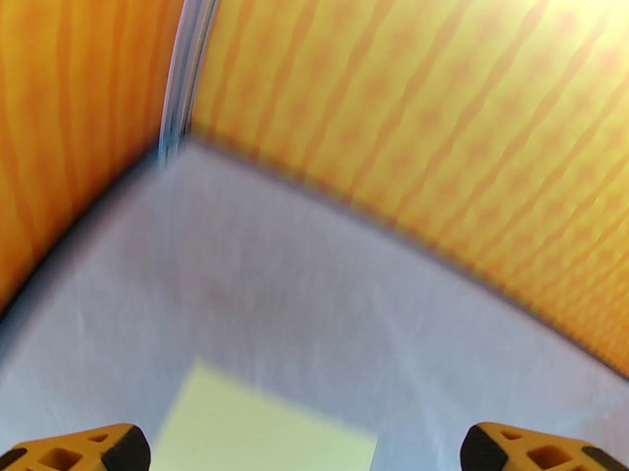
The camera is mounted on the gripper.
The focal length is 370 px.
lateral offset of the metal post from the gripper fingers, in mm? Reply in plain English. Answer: Just about 112mm to the left.
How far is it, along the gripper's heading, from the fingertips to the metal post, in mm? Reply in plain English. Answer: 407mm forward.
